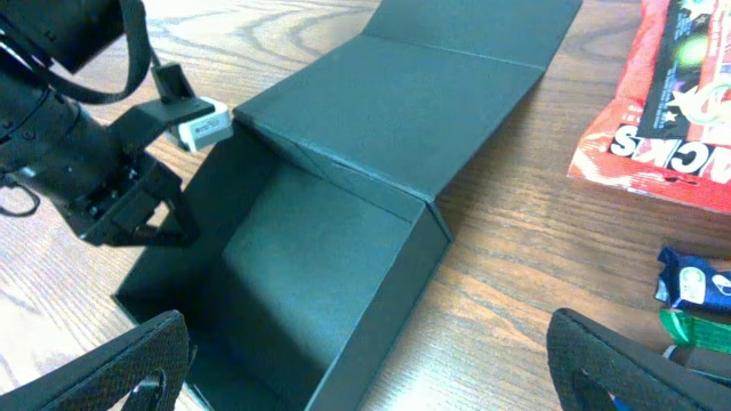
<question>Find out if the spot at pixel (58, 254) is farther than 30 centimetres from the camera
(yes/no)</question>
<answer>Yes.</answer>
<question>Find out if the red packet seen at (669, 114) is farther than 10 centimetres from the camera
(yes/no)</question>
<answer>Yes.</answer>
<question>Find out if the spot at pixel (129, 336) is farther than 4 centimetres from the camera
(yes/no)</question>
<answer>Yes.</answer>
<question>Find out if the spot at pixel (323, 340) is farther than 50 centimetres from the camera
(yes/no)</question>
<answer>No.</answer>
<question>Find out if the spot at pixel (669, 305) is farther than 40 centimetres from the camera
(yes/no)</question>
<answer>No.</answer>
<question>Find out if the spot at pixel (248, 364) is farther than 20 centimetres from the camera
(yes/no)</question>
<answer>Yes.</answer>
